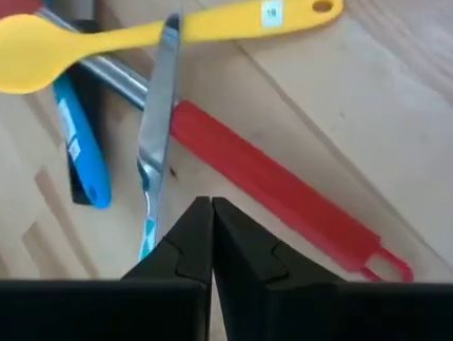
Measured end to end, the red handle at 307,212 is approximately 0.11 m.
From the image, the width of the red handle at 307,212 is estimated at 0.02 m.
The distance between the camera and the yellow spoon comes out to 0.19 m.
